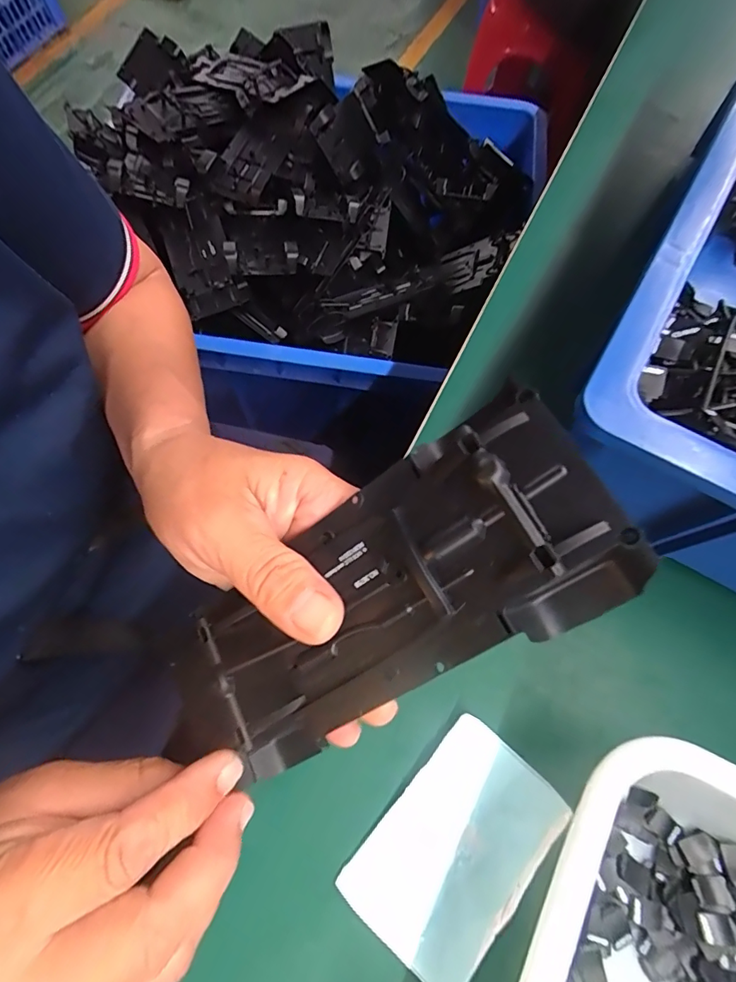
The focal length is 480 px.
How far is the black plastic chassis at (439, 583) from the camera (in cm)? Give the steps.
Opposite edges: (169, 760), (594, 477)
True size ≈ 17.9 cm
Apparent size = √((594 - 169)² + (760 - 477)²) = 511 px
Distance = focal length · true size / apparent size = 480 · 17.9 / 511 = 16.8 cm
